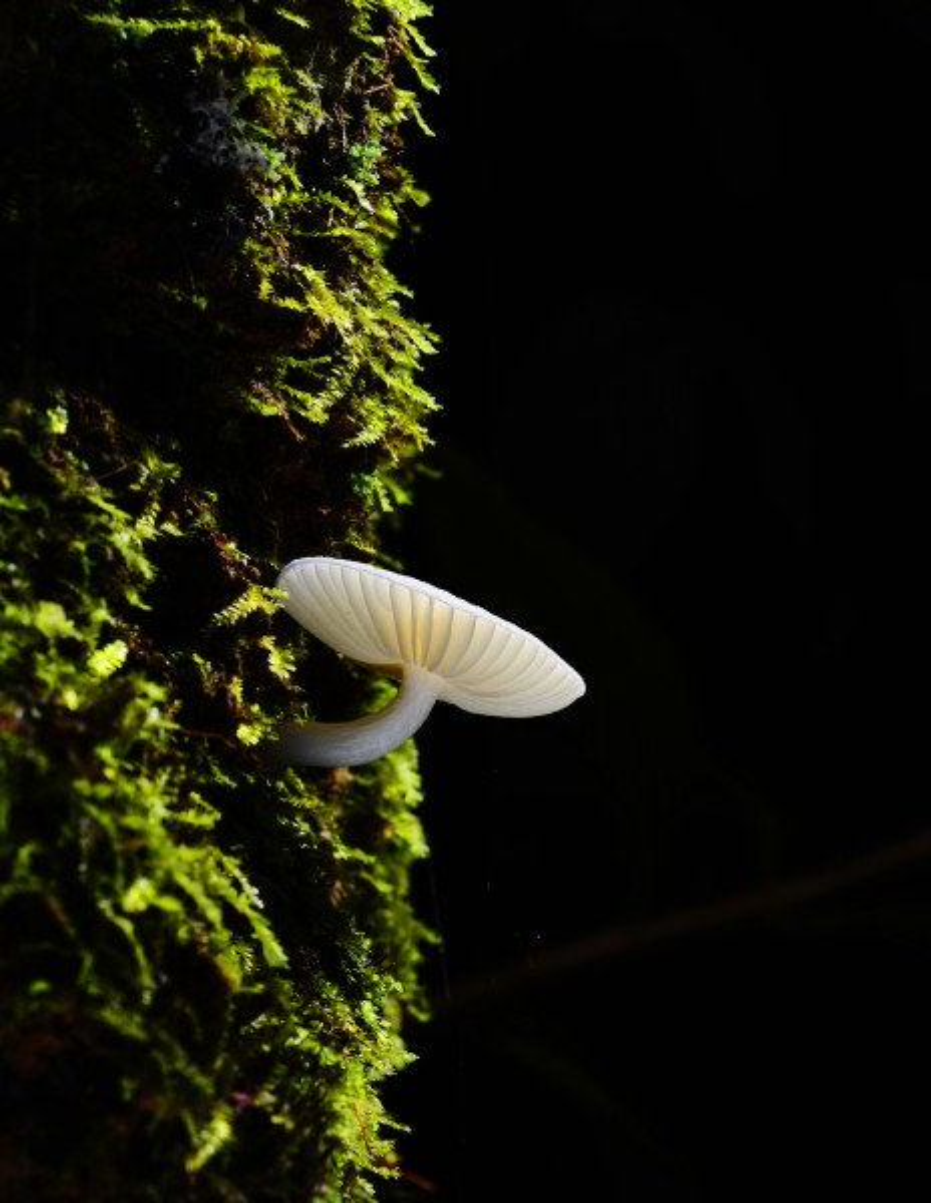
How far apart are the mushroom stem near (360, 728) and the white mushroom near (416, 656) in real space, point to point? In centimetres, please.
1.2 centimetres
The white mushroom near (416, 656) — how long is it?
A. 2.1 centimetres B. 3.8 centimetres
B
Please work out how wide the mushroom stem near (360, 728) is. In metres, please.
0.005 metres
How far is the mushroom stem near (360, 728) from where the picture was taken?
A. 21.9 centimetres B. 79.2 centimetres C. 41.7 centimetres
A
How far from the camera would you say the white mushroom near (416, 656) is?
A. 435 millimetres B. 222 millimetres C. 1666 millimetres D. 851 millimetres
B
